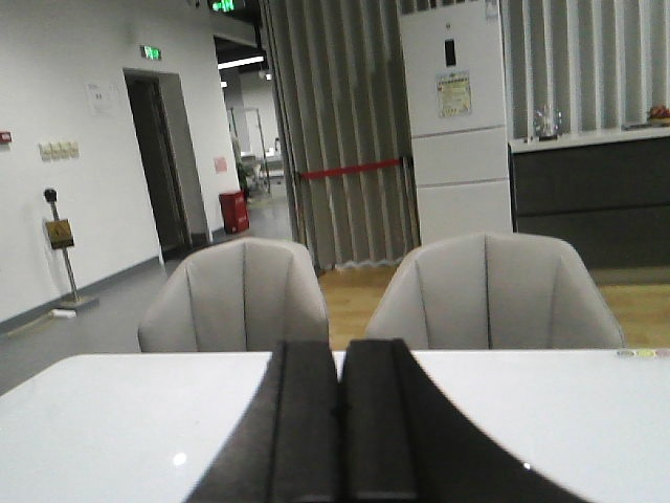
The 3D distance between the surface at (x=255, y=452) and the surface at (x=558, y=391) comes to 79.7 centimeters.
From where the picture was taken, the surface at (x=465, y=274) is about 108.9 centimeters away.
A string stretched from the surface at (x=264, y=298) to the surface at (x=282, y=294) would measure 5.7 centimeters.
